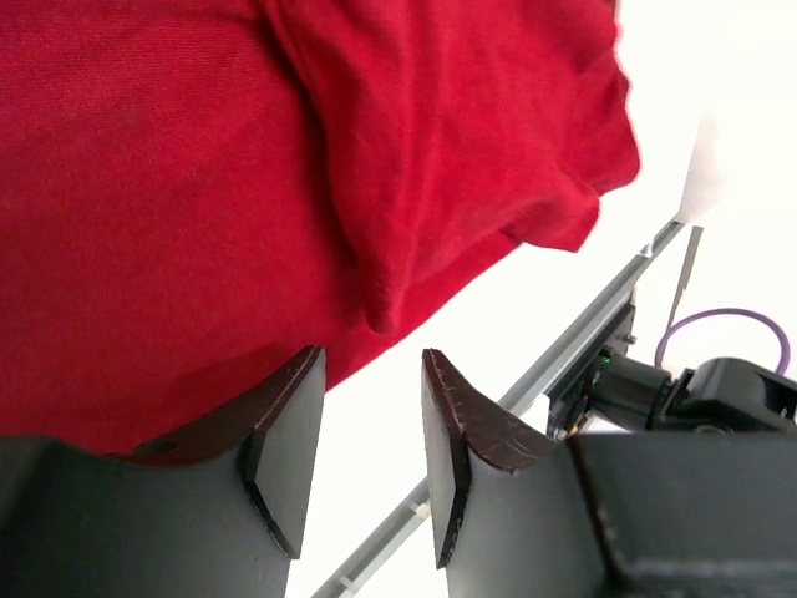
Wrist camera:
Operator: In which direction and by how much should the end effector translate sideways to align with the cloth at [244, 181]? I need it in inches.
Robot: left 1.3in
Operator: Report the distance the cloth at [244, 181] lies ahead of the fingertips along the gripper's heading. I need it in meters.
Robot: 0.027m
